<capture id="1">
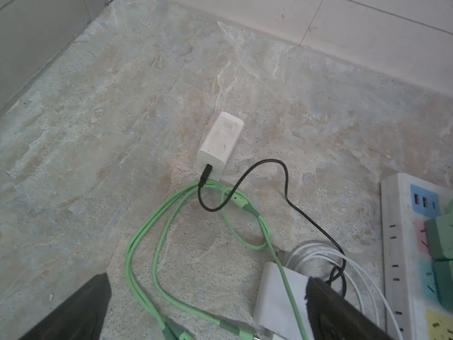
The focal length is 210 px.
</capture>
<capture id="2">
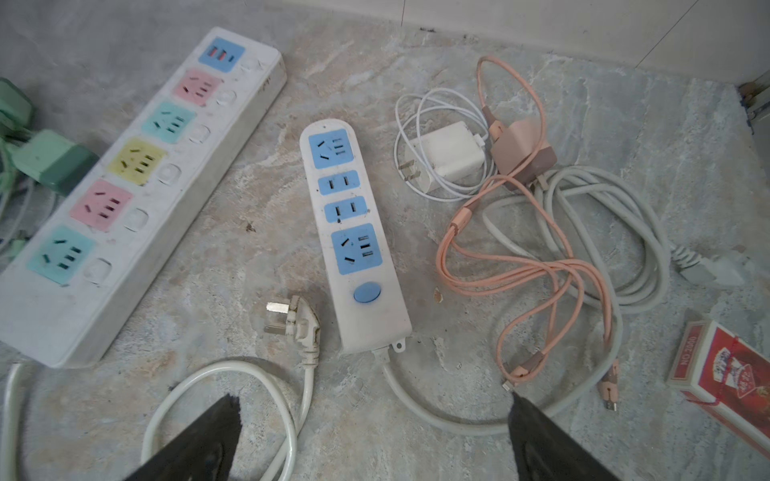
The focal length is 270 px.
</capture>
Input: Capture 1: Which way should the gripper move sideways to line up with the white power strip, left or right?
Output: right
